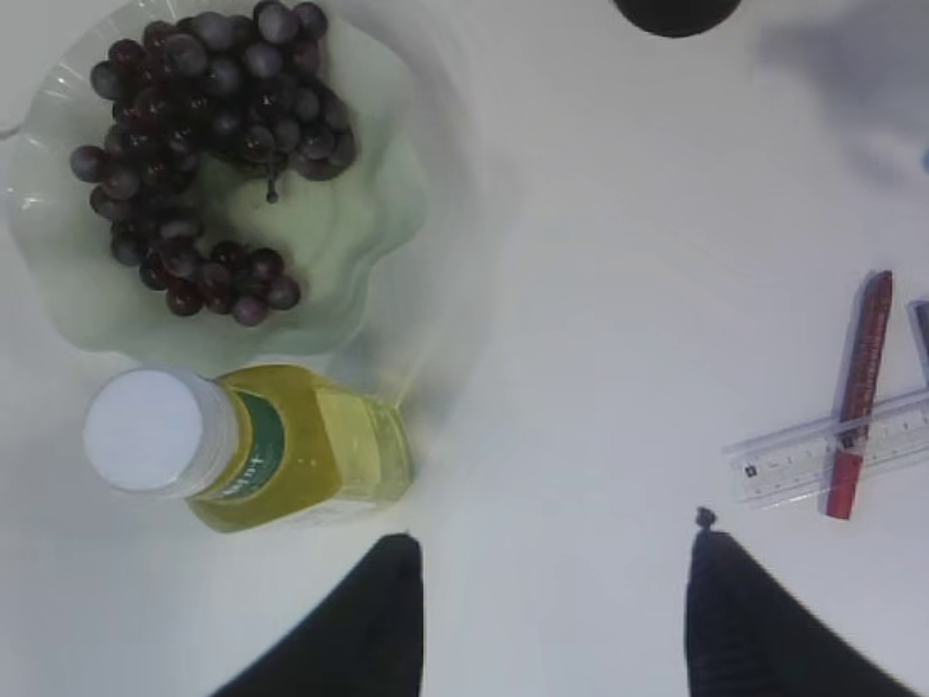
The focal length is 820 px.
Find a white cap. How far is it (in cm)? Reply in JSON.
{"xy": [162, 427], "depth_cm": 25.1}
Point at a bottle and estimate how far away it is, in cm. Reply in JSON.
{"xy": [259, 445], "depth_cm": 28.6}
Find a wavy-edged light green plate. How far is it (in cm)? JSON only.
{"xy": [333, 227], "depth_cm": 47.1}
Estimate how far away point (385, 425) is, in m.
0.420
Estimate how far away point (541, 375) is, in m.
0.451
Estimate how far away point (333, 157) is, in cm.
46.0
